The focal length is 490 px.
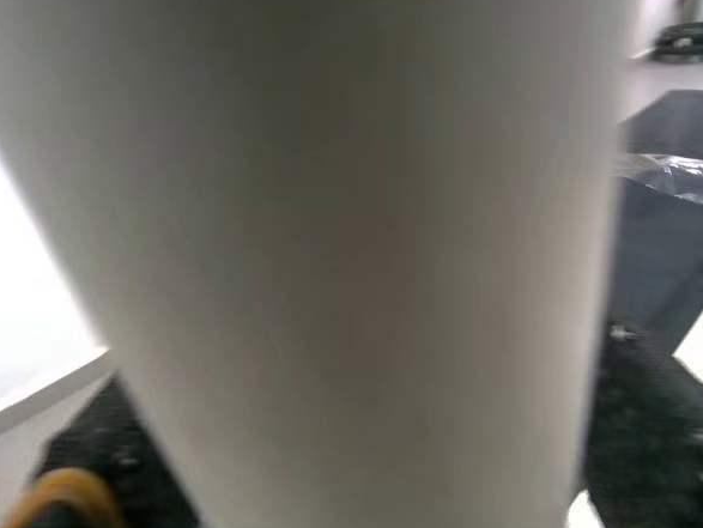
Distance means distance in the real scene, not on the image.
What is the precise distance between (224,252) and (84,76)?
25mm

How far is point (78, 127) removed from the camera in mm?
56

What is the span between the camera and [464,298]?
0.217 feet

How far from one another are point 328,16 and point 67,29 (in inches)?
1.34

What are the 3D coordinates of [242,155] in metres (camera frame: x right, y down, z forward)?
(-0.009, -0.009, 0.038)

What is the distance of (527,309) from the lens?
6.7 centimetres

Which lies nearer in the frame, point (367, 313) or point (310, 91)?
point (310, 91)

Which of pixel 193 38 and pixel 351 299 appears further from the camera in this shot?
pixel 351 299

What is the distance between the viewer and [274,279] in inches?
2.41

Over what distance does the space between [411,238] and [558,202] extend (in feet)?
0.072

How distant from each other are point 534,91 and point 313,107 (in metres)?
0.032

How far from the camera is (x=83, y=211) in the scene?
0.061 meters

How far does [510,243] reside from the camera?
0.213ft

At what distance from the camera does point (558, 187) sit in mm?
65

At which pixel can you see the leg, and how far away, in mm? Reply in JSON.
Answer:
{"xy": [350, 262], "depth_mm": 60}

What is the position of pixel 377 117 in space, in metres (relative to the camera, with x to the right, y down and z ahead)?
(0.002, -0.011, 0.038)

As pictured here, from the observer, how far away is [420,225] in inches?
2.36
